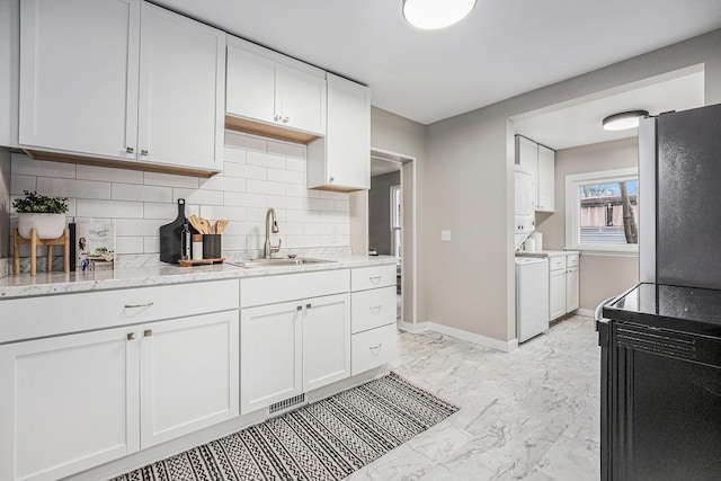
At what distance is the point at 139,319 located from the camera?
5.04 feet

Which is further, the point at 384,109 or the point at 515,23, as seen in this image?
the point at 384,109

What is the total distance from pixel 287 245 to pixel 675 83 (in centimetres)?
355

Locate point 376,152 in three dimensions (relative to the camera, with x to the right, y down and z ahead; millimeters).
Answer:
(173, -933, 3502)

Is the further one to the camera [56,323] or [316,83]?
[316,83]

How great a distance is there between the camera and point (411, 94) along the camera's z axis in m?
3.09

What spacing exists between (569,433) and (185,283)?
232cm

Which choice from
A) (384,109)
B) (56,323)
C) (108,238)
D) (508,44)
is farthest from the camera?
(384,109)

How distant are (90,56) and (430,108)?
2799 mm

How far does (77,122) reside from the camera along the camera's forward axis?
1.65m

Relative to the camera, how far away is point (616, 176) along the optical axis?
4410mm

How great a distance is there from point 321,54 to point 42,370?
2391 millimetres

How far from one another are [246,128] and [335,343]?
1691 mm

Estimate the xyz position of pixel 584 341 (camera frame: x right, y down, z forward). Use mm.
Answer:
(2444, 1108, 3604)

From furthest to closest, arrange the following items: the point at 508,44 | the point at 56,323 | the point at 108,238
the point at 508,44
the point at 108,238
the point at 56,323

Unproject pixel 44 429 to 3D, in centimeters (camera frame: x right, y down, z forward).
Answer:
(-130, 78, 136)

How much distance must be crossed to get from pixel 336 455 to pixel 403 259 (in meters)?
2.48

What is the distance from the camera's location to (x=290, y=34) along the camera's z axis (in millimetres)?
2162

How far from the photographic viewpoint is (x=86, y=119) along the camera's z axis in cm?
167

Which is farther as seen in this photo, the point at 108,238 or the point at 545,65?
the point at 545,65

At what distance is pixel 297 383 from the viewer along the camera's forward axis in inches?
81.7

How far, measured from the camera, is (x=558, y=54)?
2.40m

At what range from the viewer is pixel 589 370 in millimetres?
2848
